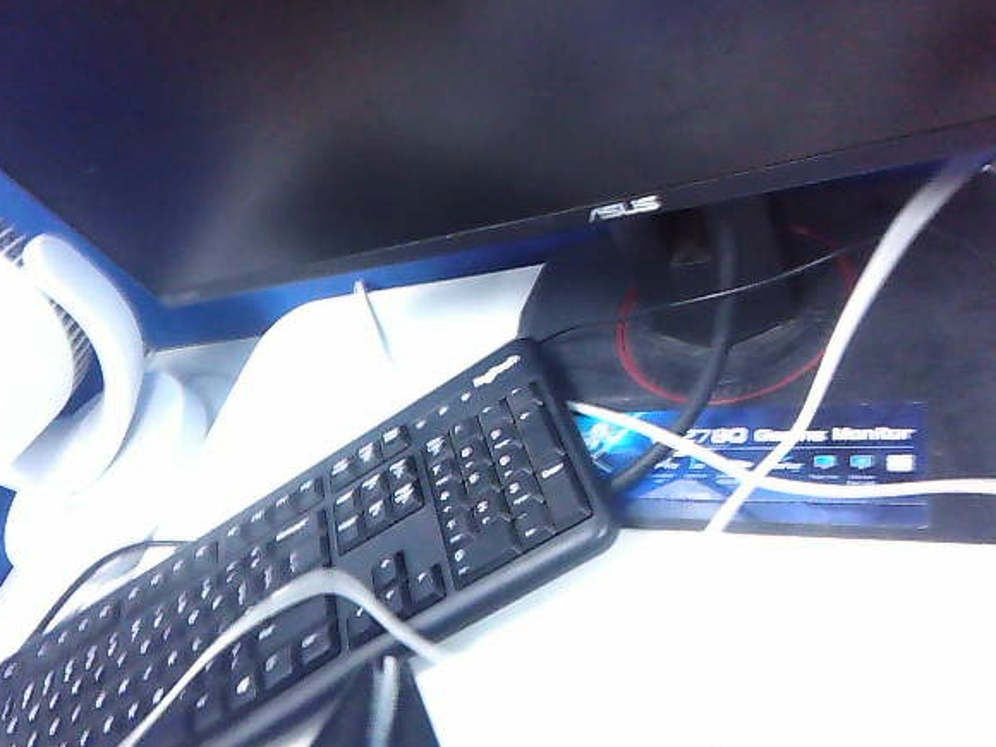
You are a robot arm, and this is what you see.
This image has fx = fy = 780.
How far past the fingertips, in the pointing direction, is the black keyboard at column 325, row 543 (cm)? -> 25.9
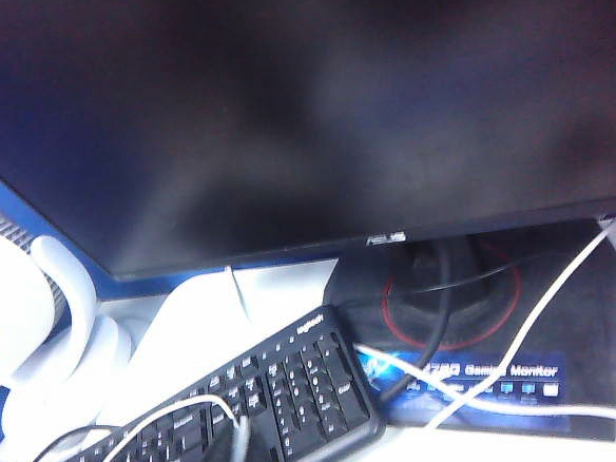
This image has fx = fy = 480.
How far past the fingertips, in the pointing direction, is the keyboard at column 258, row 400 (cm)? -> 22.6
